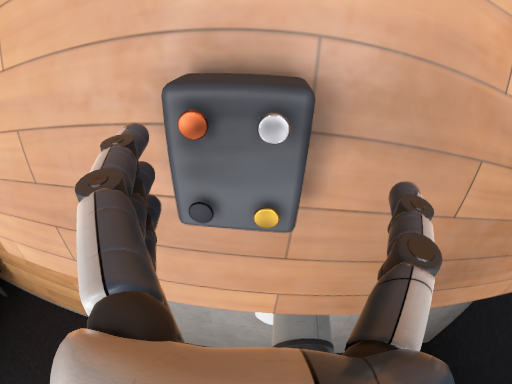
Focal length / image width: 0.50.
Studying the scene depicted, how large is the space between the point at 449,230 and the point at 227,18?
0.337 meters

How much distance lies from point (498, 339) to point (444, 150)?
276.7cm

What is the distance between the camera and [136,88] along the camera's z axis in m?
0.192

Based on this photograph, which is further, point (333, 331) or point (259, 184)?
point (333, 331)

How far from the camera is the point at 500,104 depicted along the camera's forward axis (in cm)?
16.4

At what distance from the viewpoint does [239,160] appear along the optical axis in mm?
171

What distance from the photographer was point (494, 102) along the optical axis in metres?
0.164

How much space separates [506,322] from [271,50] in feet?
9.367

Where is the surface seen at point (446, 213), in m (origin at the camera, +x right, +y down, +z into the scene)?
(0.226, 0.026, 0.245)

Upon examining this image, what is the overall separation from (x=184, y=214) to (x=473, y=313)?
310.7 centimetres

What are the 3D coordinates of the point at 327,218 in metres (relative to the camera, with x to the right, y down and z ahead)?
(0.075, 0.028, 0.260)

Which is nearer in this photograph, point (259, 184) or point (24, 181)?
point (259, 184)

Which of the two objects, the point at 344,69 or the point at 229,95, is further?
the point at 344,69

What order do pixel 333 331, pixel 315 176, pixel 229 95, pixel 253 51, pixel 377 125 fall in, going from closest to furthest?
pixel 229 95, pixel 253 51, pixel 377 125, pixel 315 176, pixel 333 331

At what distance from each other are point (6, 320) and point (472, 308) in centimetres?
593.3

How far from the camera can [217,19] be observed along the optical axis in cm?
15.9

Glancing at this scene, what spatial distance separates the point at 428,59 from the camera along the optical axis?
0.158 m

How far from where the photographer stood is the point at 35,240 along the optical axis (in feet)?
1.124

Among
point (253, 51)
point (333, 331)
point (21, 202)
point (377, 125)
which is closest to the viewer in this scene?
point (253, 51)

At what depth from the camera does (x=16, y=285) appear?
256.3 centimetres

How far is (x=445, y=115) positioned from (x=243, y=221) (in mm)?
207

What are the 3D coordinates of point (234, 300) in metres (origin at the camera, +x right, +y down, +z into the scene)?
(-0.033, 0.165, 0.365)

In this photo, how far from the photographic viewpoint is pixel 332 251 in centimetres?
28.8
